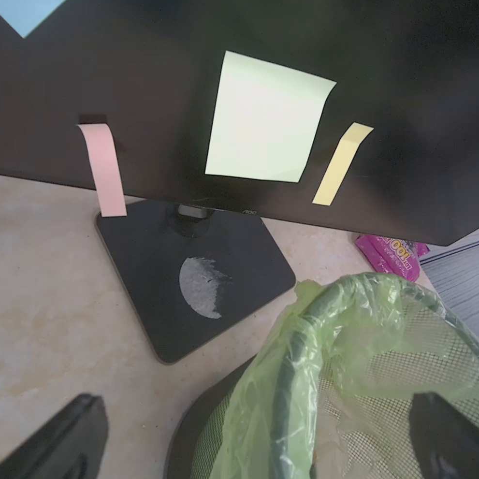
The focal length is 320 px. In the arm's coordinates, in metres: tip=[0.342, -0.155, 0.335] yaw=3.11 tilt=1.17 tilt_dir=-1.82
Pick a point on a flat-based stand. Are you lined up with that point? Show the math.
Flat-based stand: at (202, 266)
Spot straight below the gripper: (97, 451)
Offset right in the image ~ 0.088 m
Offset up in the image ~ 0.202 m
Image right, in the arm's axes = (cos(yaw), sin(yaw)) = (cos(3.11), sin(3.11)) = (-1.000, 0.032)
Image up, in the arm's axes = (-sin(yaw), cos(yaw)) = (-0.032, -1.000)
Move = offset right * image right + offset up * image up = 0.088 * (-1.000, 0.032) + 0.202 * (-0.032, -1.000) = (-0.094, -0.199) m
Goal = tip + move = (0.342, -0.155) + (-0.094, -0.199) = (0.248, -0.354) m
Length of the move = sqrt((-0.094)**2 + (-0.199)**2) = 0.220 m
Lined up (within 0.02 m)? 0.220 >= 0.02, so no
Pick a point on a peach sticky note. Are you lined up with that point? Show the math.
Peach sticky note: at (99, 141)
Spot straight below the gripper: (97, 451)
Offset right in the image ~ -0.069 m
Offset up in the image ~ 0.159 m
Image right, in the arm's axes = (cos(yaw), sin(yaw)) = (cos(3.11), sin(3.11)) = (-1.000, 0.032)
Image up, in the arm's axes = (-sin(yaw), cos(yaw)) = (-0.032, -1.000)
Move = offset right * image right + offset up * image up = -0.069 * (-1.000, 0.032) + 0.159 * (-0.032, -1.000) = (0.064, -0.161) m
Goal = tip + move = (0.342, -0.155) + (0.064, -0.161) = (0.406, -0.316) m
Length of the move = sqrt(0.064**2 + (-0.161)**2) = 0.173 m
Lined up (within 0.02 m)? 0.173 >= 0.02, so no
